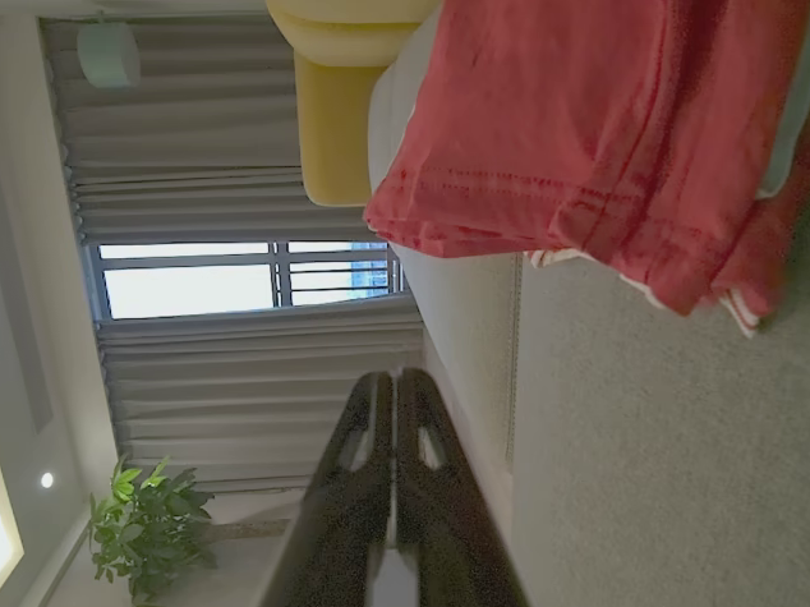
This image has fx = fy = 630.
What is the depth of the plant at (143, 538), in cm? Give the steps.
Real span ≈ 58.3 cm
Endpoints: (91, 541), (199, 536)
Span in pixels = sqrt((199 - 91)^2 + (541 - 536)^2) = 108 px
Depth = focal length * real span / span in pixels = 630 * 58.3 / 108 = 340.1 cm
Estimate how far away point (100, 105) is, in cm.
344.1
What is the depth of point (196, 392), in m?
4.070
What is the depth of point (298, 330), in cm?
397.3
